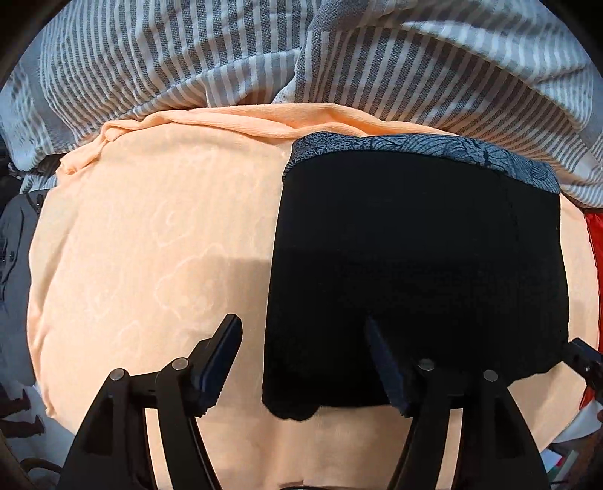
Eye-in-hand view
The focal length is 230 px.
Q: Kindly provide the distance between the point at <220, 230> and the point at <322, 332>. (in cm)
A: 12.1 cm
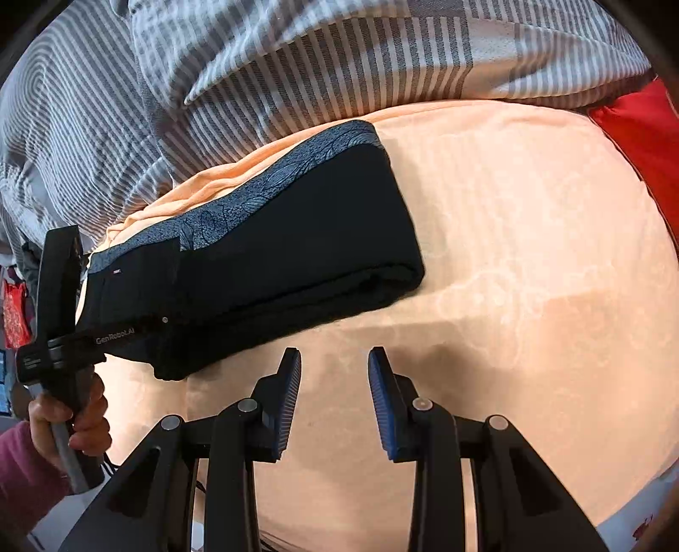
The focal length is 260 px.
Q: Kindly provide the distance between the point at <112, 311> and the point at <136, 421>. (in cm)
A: 17.1 cm
